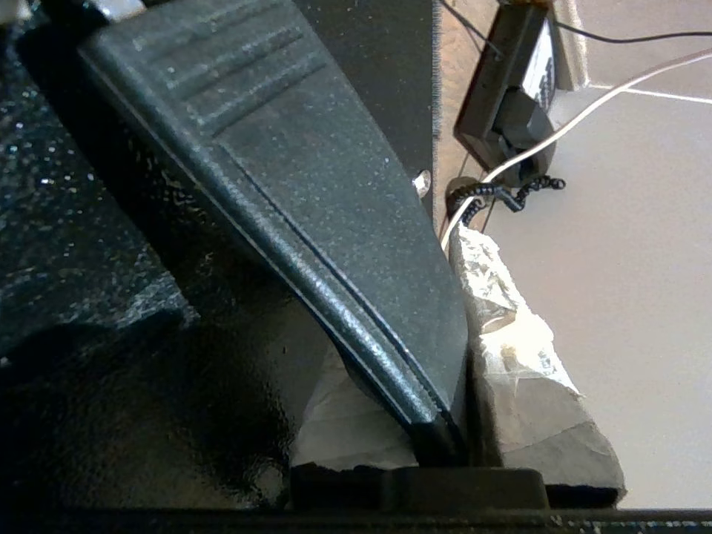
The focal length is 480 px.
- distance camera the point at (658, 491)
Round it. Don't use digits.
- fifty-seven centimetres
- What's the depth to the point at (587, 242)? Round it. Don't use digits.
- sixty-six centimetres
- Give me the range from the camera to the point at (631, 39). Round it. Don't use digits.
- fifty-three centimetres
- Which one is closer up, the point at (466, 78) or the point at (598, 96)?
- the point at (466, 78)
- What distance separates the point at (583, 124) from the camera? Round it. Don't use digits.
- sixty-nine centimetres
